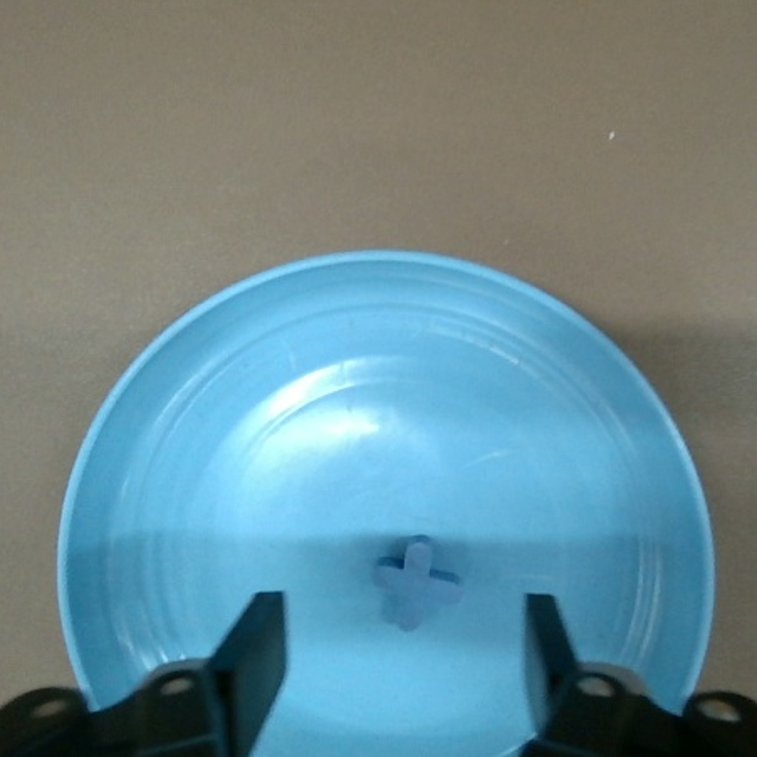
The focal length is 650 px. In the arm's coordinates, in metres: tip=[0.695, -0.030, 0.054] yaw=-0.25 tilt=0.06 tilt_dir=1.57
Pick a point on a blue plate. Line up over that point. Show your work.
Blue plate: at (358, 412)
Spot straight below the gripper: (414, 588)
Gap right in the picture ≈ -0.018 m
Gap up in the picture ≈ 0.057 m
Picture right, in the arm's axes = (cos(yaw), sin(yaw)) = (cos(-0.25), sin(-0.25)) = (0.969, -0.247)
Picture up, in the arm's axes = (-sin(yaw), cos(yaw)) = (0.247, 0.969)
Move = gap right * picture right + gap up * picture up = -0.018 * (0.969, -0.247) + 0.057 * (0.247, 0.969) = (-0.003, 0.060) m
Goal = tip + move = (0.695, -0.030) + (-0.003, 0.060) = (0.692, 0.030) m
Distance to move = sqrt((-0.003)^2 + 0.060^2) = 0.060 m
Lined up before the move (within 0.02 m)? 0.060 >= 0.02, so no
